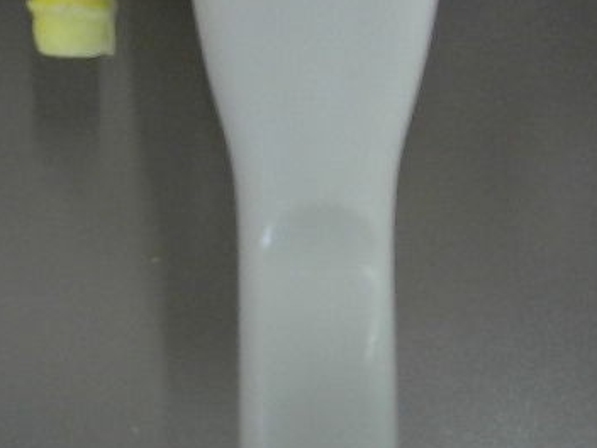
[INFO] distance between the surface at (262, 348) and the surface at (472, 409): 8.9 centimetres
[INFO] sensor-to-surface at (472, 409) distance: 19.2 centimetres
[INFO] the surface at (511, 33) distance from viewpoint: 16.5 centimetres
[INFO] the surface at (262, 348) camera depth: 12.1 centimetres
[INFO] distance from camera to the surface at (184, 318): 18.6 centimetres
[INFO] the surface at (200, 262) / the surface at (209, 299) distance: 1.0 centimetres
